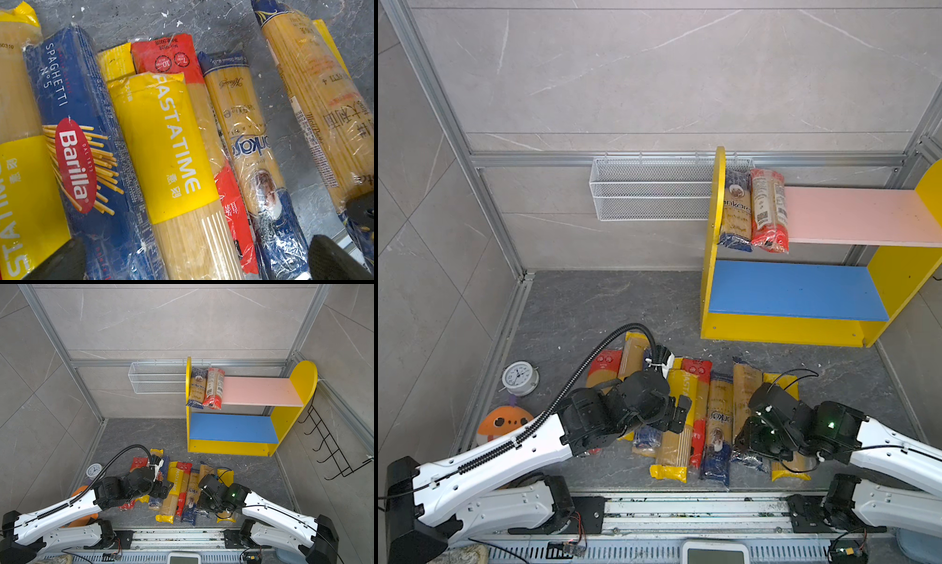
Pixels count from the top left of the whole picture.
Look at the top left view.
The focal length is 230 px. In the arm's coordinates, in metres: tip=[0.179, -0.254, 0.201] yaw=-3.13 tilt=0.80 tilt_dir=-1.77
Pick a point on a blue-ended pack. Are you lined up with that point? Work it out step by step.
Blue-ended pack: at (330, 111)
Where the gripper would land, going straight down: (166, 224)
Gap right in the picture ≈ 0.150 m
Gap up in the picture ≈ 0.096 m
Picture right, in the arm's axes = (cos(yaw), sin(yaw)) = (cos(-3.13), sin(-3.13)) = (-1.000, -0.012)
Picture up, in the arm's axes = (-sin(yaw), cos(yaw)) = (0.012, -1.000)
Move = gap right × picture right + gap up × picture up = 0.150 × (-1.000, -0.012) + 0.096 × (0.012, -1.000) = (-0.149, -0.098) m
New position = tip + move = (0.179, -0.254) + (-0.149, -0.098) = (0.030, -0.352) m
Distance to move = √((-0.149)² + (-0.098)²) = 0.178 m
Lined up (within 0.02 m)? 0.178 ≥ 0.02, so no
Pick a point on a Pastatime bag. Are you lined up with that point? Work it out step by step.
Pastatime bag: at (172, 146)
Where the gripper would land, going straight down: (166, 224)
Gap right in the picture ≈ 0.004 m
Gap up in the picture ≈ 0.071 m
Picture right, in the arm's axes = (cos(yaw), sin(yaw)) = (cos(-3.13), sin(-3.13)) = (-1.000, -0.012)
Picture up, in the arm's axes = (-sin(yaw), cos(yaw)) = (0.012, -1.000)
Move = gap right × picture right + gap up × picture up = 0.004 × (-1.000, -0.012) + 0.071 × (0.012, -1.000) = (-0.003, -0.071) m
New position = tip + move = (0.179, -0.254) + (-0.003, -0.071) = (0.176, -0.325) m
Distance to move = √((-0.003)² + (-0.071)²) = 0.071 m
Lined up (within 0.02 m)? 0.071 ≥ 0.02, so no
